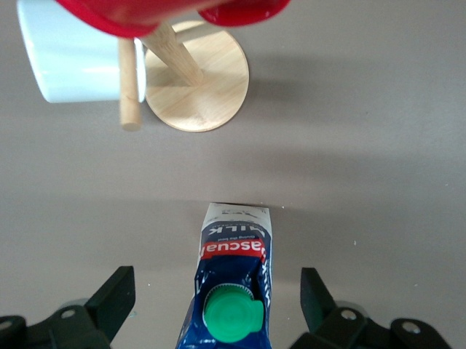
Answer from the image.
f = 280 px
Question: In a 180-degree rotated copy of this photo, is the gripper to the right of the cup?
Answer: No

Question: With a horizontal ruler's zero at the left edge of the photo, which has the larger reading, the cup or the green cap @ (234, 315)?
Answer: The green cap

